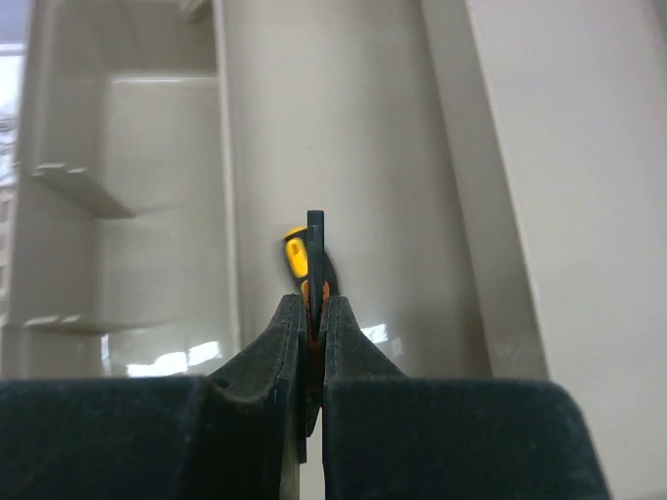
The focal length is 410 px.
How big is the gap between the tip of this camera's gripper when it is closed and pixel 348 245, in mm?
115

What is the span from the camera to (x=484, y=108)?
0.205 metres

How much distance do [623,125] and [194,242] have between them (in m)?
0.334

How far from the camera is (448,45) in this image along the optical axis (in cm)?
22.9

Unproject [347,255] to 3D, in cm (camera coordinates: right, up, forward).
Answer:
(0.7, -0.2, 25.9)

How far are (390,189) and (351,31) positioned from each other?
0.126 metres

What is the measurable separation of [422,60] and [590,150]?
0.129 metres

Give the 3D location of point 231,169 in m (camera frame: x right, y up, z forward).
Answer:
(-0.057, 0.045, 0.221)

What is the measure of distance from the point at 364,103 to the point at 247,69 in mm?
84

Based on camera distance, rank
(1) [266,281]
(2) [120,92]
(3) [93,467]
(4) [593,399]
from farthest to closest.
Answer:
(2) [120,92]
(1) [266,281]
(4) [593,399]
(3) [93,467]

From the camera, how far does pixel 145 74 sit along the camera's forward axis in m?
0.401

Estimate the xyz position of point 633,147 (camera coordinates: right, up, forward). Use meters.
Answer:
(0.174, 0.062, 0.237)

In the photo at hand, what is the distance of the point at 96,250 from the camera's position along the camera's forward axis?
0.347 metres

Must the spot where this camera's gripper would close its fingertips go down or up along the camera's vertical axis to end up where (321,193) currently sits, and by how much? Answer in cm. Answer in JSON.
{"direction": "up", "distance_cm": 5.8}

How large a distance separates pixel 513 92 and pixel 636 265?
0.382 ft

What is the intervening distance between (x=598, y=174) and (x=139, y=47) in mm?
379

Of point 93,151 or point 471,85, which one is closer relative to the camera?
point 471,85

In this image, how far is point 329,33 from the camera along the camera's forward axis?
0.297 metres

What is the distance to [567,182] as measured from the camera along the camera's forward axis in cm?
22.3

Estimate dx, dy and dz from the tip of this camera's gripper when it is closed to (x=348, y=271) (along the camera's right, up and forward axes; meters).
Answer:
(0.014, 0.008, 0.107)

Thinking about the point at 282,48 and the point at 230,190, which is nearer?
the point at 230,190

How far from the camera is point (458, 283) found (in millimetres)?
259

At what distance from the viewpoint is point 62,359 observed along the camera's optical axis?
0.939 ft

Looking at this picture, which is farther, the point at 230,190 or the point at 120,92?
the point at 120,92

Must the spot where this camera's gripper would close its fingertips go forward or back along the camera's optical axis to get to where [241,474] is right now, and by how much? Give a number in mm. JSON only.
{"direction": "back", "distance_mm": 101}

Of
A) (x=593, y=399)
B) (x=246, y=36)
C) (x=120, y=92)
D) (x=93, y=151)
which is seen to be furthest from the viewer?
(x=120, y=92)

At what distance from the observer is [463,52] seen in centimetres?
21.7
